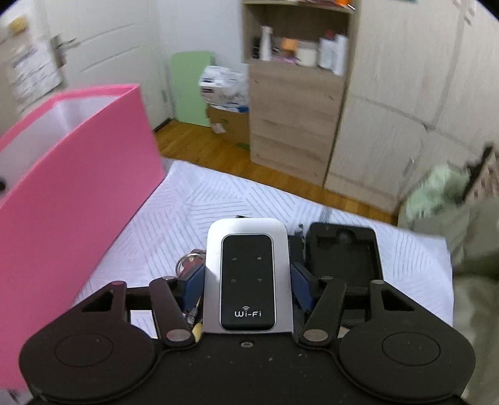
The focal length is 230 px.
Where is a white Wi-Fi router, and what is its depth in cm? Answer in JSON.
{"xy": [246, 231], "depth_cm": 13.7}
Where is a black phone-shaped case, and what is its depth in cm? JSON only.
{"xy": [343, 252], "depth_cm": 17.1}
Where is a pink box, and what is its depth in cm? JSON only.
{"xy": [78, 187], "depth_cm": 13.9}
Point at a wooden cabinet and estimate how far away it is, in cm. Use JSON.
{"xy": [290, 125], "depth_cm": 107.2}
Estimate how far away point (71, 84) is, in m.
0.900
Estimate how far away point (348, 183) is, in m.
1.122
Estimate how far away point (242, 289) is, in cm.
11.6
